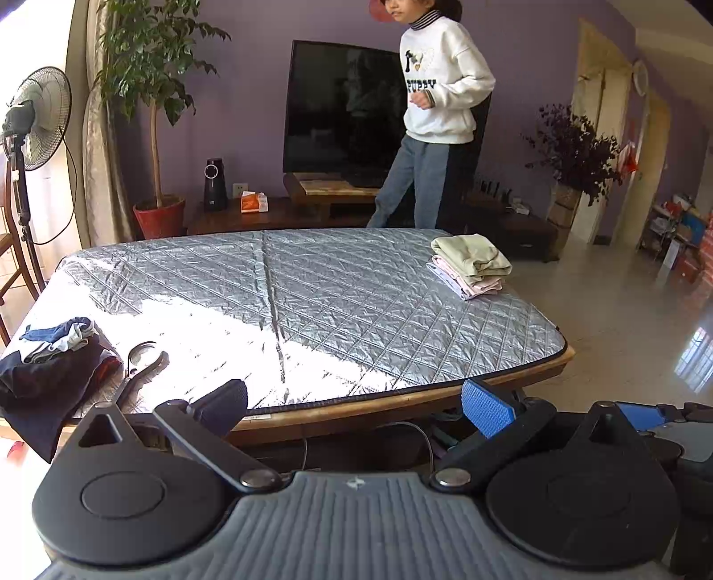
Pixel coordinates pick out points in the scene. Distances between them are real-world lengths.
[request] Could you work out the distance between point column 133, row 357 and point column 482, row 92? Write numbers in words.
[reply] One hundred twenty centimetres
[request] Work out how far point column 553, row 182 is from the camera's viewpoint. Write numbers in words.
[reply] Two hundred eight centimetres
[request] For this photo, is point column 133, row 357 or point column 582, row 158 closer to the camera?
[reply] Point column 133, row 357
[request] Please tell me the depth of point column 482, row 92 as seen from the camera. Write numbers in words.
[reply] Eighty-eight centimetres
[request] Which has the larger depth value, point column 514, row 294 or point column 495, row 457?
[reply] Point column 514, row 294
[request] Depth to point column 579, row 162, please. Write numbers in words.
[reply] One hundred sixty-one centimetres
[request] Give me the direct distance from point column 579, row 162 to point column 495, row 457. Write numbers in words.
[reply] Two hundred twenty-seven centimetres
